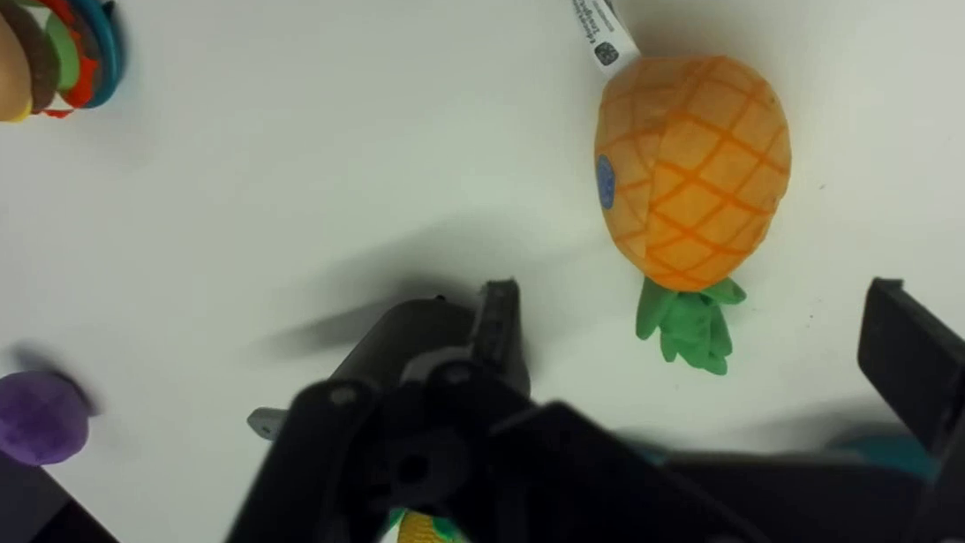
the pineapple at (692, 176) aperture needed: 3 inches.
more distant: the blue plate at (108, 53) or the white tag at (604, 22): The blue plate.
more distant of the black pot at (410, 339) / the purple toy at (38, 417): The purple toy.
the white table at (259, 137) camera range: 15 inches.
